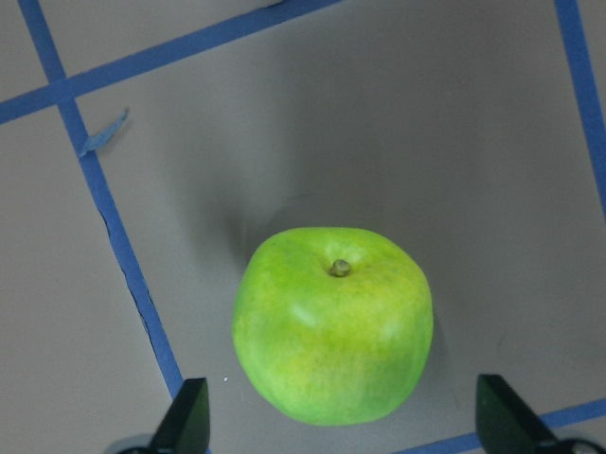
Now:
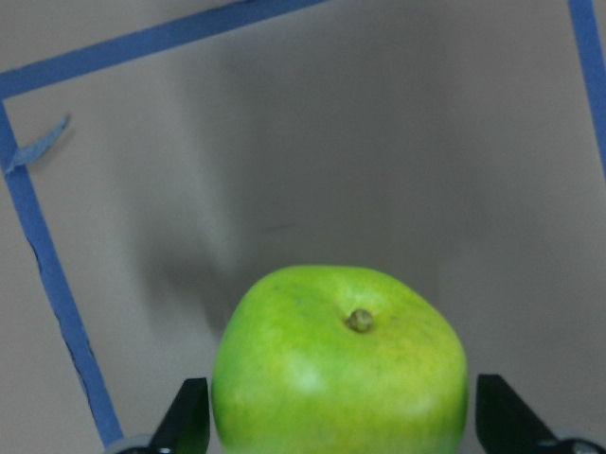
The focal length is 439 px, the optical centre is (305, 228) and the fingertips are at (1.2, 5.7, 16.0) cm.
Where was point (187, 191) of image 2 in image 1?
[225, 168]
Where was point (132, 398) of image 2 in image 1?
[184, 336]
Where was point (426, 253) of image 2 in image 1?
[426, 216]
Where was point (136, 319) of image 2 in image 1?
[187, 272]
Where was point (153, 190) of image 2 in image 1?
[198, 168]
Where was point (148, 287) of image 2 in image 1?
[195, 246]
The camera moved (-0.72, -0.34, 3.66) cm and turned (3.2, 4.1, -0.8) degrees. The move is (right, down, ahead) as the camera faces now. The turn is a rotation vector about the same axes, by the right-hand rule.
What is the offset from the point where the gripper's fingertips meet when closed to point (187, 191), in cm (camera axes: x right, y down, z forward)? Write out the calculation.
Same point in image 1: (225, 168)
Lens distortion: small
Corrected for the turn = (225, 168) rotated by (-3.2, -4.1, 0.8) degrees = (193, 191)
Disparity in x = 193 − 187 = 6 px, too small to triangulate
Depth ≈ 18.0 cm
Right of the camera = (x − centre x) × depth / focal length = (187 − 305) × 18.0 / 439 = -4.8 cm
Down from the camera = (y − centre y) × depth / focal length = (191 − 228) × 18.0 / 439 = -1.5 cm
From the fingertips = (right, down, depth) − fingertips = (-4.8, -1.5, 18.0) − (1.2, 5.7, 16.0) = (-6.0, -7.2, 2.0) cm
Between the fingers? no
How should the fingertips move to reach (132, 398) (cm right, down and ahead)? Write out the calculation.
Same point in image 1: (184, 336)
Lens distortion: small
Corrected for the turn = (184, 336) rotated by (-3.2, -4.1, 0.8) degrees = (146, 363)
Disparity in y = 363 − 398 = -35 px
Pixels from centre = 363 − 228 = 135 px
Depth = (focal length × move down − pixels from centre × move ahead) / disparity = (439 × (-0.34) − 135 × 3.66) / (-35) = (-149.26 − 494.1) / (-35) = -643.36 / (-35) = 18.4 cm
Right of the camera = (x − centre x) × depth / focal length = (132 − 305) × 18.4 / 439 = -7.3 cm
Down from the camera = (y − centre y) × depth / focal length = (398 − 228) × 18.4 / 439 = 7.1 cm
From the fingertips = (right, down, depth) − fingertips = (-7.3, 7.1, 18.4) − (1.2, 5.7, 16.0) = (-8.5, 1.4, 2.4) cm
Between the fingers? no
